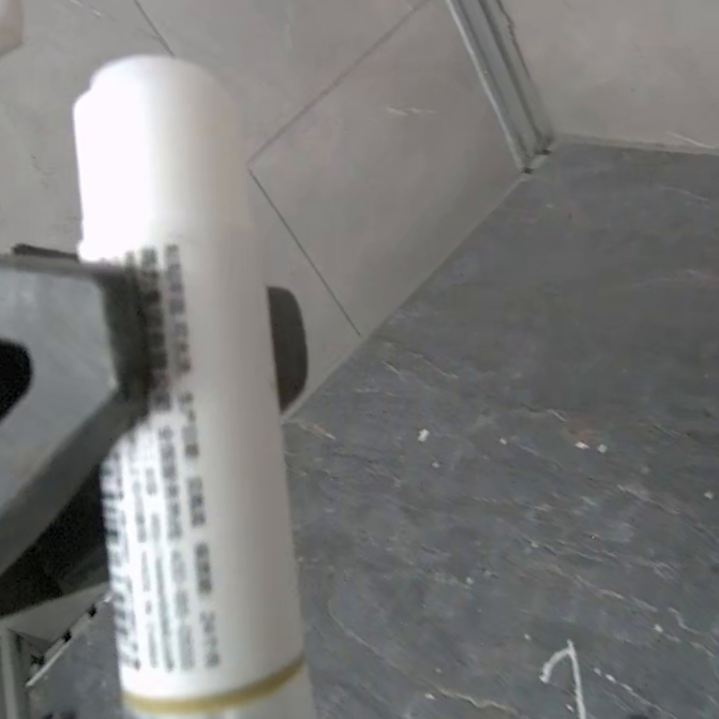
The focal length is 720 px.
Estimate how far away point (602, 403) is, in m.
0.491
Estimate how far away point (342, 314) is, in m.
0.777
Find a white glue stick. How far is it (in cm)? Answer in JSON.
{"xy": [190, 417], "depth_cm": 8.9}
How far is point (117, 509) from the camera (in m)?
0.091
